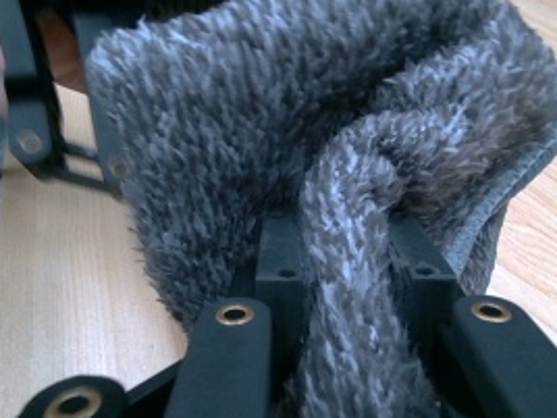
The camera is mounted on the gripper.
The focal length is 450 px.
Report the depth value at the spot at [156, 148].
It's about 8.0 centimetres away.

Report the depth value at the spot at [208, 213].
It's about 8.4 centimetres away.

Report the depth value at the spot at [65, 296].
It's about 22.6 centimetres away.

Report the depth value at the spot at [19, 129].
It's about 11.2 centimetres away.

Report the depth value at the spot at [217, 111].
It's about 7.9 centimetres away.

